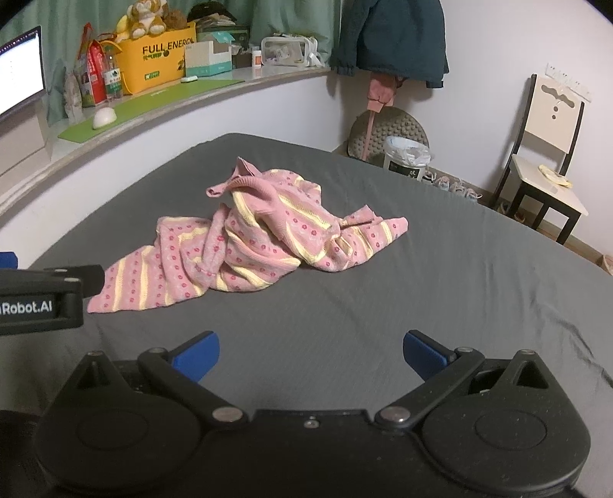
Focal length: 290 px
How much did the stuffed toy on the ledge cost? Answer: Can't tell from the photo.
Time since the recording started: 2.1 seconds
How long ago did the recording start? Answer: The recording started 2.1 seconds ago.
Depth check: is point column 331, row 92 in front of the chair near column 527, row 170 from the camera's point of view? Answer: No.
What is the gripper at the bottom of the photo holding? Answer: Nothing, it's empty.
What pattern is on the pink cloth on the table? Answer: Yellow stripes and small dark pink spots.
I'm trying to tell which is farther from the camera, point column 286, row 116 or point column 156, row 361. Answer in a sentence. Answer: Depth comparison of point column 286, row 116 and point column 156, row 361: the farther is point column 286, row 116.
